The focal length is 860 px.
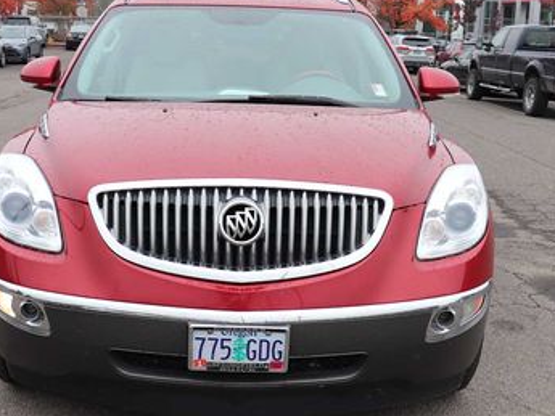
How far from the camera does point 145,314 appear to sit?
2.98 metres

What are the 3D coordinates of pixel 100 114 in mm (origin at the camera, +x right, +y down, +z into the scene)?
(-778, -410, 3789)

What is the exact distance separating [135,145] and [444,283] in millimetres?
1299

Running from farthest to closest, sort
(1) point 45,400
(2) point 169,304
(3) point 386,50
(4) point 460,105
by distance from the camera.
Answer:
(4) point 460,105 → (3) point 386,50 → (1) point 45,400 → (2) point 169,304

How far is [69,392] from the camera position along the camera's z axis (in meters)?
3.17

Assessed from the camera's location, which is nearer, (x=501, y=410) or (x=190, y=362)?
(x=190, y=362)

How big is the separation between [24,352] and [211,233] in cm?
84

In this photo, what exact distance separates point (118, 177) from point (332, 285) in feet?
2.89

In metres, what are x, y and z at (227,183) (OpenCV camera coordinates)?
(-0.18, -0.09, 3.11)

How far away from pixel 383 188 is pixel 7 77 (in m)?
26.9

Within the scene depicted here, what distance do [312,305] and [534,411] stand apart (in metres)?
1.44

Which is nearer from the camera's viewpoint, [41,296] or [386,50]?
[41,296]

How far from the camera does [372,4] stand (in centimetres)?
6302

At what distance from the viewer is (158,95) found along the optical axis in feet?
13.7

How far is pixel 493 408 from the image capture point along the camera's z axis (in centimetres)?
386

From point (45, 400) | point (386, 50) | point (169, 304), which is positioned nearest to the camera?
point (169, 304)

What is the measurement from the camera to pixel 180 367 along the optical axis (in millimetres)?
3052

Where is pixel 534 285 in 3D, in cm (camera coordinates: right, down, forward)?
(177, 53, 597)

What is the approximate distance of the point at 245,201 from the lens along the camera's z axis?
3090 millimetres

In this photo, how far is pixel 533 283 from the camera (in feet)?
19.7

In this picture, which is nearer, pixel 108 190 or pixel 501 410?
pixel 108 190

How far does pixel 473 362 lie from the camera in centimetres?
352

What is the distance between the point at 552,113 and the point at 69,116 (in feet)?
62.0
